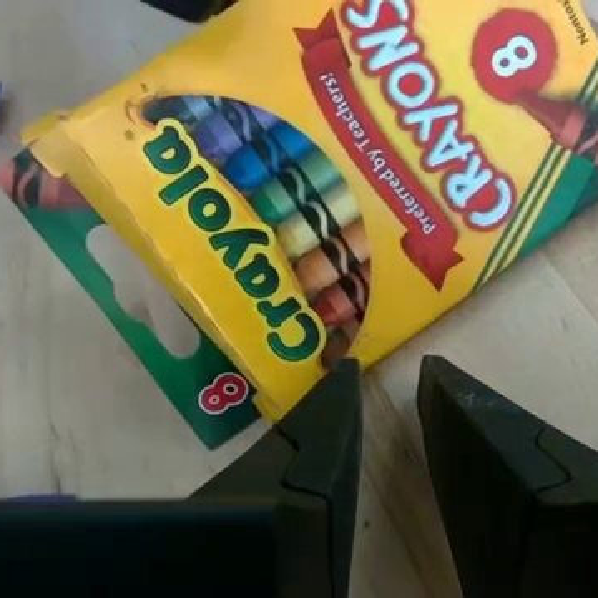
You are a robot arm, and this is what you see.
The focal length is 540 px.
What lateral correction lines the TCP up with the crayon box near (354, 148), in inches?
0.4in to the left.
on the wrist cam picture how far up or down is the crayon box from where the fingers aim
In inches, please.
1.8in up.
